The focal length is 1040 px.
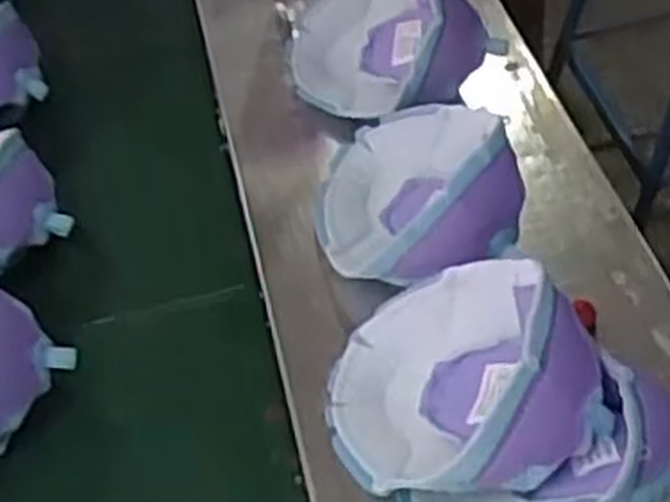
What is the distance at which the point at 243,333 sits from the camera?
2.165 ft

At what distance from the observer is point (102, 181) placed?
755 millimetres

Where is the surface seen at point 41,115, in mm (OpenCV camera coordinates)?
(-219, -102, 786)

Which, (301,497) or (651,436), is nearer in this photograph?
(651,436)

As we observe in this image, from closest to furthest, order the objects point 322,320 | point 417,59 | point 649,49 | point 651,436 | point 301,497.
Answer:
point 651,436 < point 301,497 < point 322,320 < point 417,59 < point 649,49

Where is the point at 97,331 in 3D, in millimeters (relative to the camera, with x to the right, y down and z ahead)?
(-154, 52, 687)

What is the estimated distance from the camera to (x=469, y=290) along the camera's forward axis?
570 mm

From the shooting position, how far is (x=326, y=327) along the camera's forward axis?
0.64m

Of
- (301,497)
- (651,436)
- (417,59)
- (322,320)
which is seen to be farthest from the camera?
(417,59)

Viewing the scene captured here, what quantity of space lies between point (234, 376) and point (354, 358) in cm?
8.9

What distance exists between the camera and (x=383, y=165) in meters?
0.69

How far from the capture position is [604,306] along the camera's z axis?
617 millimetres

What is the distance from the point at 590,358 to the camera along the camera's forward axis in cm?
52.3

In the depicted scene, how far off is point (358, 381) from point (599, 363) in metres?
0.14

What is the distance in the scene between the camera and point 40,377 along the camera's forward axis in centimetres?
62.2

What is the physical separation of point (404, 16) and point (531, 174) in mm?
159

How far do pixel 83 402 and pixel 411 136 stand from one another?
26.6cm

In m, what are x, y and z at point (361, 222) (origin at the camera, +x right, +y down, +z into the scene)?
(0.018, -0.019, 0.680)

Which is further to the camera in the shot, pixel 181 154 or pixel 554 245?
pixel 181 154

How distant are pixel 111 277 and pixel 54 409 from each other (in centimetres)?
10.1

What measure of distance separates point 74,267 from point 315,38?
0.819 ft

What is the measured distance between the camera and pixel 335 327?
0.64 meters

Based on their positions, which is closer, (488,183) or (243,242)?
(488,183)
